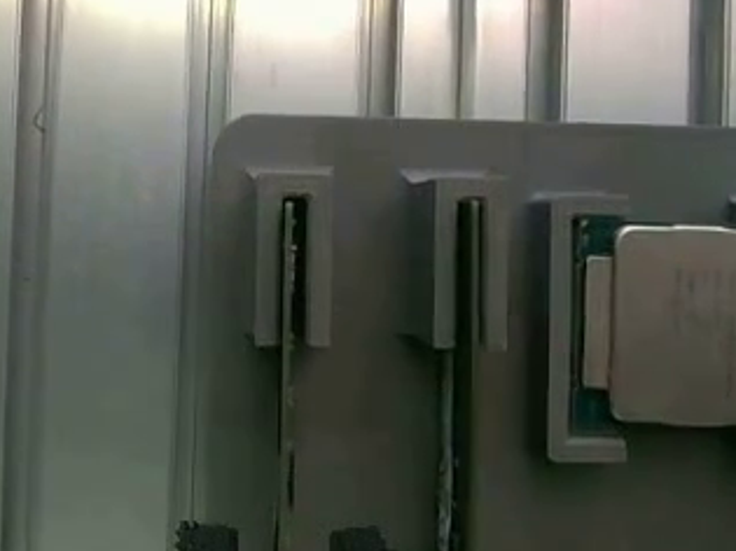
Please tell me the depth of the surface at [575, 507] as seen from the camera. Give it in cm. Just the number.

22.0

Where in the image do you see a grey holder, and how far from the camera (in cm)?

[372, 412], 21.1 centimetres

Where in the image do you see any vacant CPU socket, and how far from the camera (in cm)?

Not in view.

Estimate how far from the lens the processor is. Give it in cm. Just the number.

21.0

